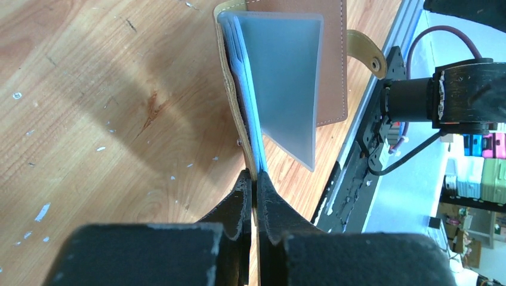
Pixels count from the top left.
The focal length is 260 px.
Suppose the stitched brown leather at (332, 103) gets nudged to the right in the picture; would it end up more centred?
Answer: No.
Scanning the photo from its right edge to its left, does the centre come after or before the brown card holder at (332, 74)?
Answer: After.
